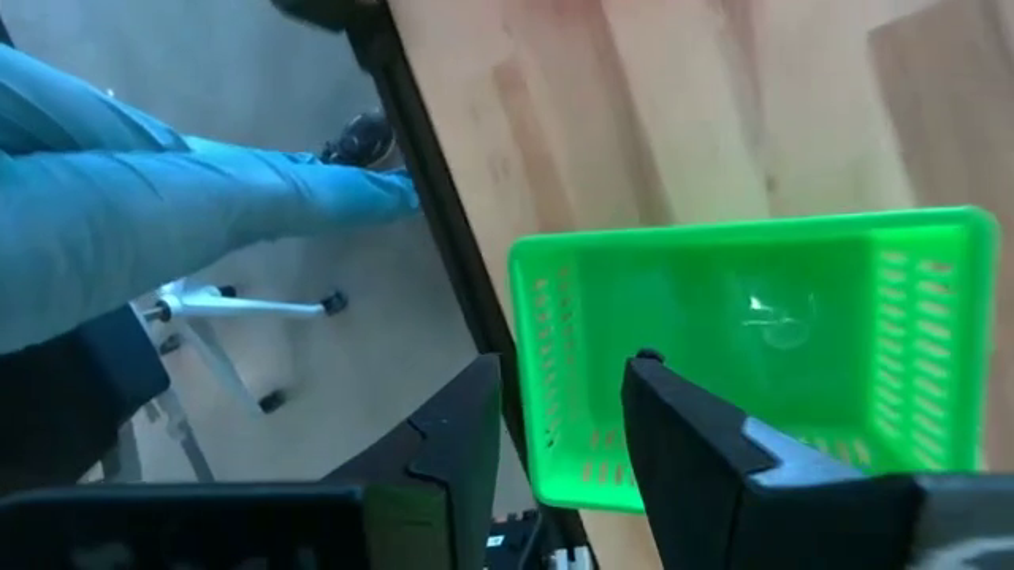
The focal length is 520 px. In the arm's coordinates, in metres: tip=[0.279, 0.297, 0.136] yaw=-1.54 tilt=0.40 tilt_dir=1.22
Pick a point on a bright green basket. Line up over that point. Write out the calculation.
Bright green basket: at (811, 314)
Going straight down, the gripper lands at: (649, 266)
Error right in the image ≈ 0.069 m
Error up in the image ≈ -0.017 m
Image right, in the arm's axes = (cos(yaw), sin(yaw)) = (cos(-1.54), sin(-1.54)) = (0.031, -1.000)
Image up, in the arm's axes = (-sin(yaw), cos(yaw)) = (1.000, 0.031)
Move = error right × image right + error up × image up = 0.069 × (0.031, -1.000) + (-0.017) × (1.000, 0.031) = (-0.015, -0.070) m
New position = tip + move = (0.279, 0.297) + (-0.015, -0.070) = (0.264, 0.227) m
Distance to move = √((-0.015)² + (-0.070)²) = 0.072 m
Already lined up (within 0.02 m)? 0.072 ≥ 0.02, so no
